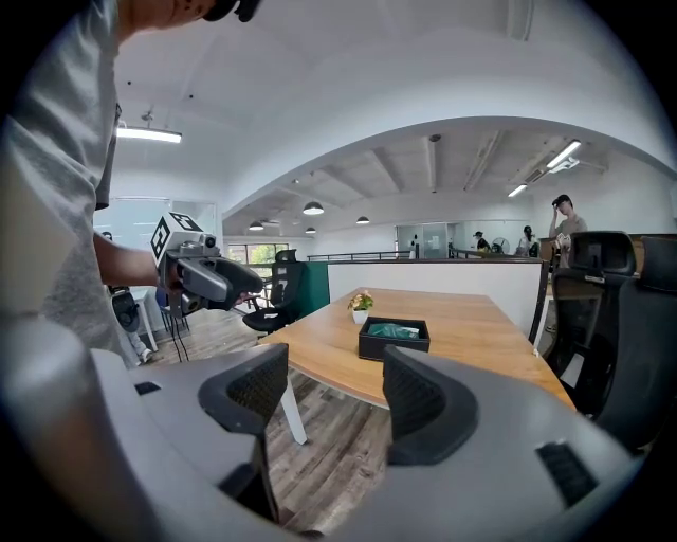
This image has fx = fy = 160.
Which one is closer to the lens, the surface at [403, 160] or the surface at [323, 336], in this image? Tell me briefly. Going with the surface at [323, 336].
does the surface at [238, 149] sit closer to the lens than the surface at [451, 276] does Nope
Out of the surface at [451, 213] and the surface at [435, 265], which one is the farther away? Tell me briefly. the surface at [451, 213]
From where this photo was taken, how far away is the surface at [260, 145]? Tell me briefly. It's roughly 2.14 meters from the lens.
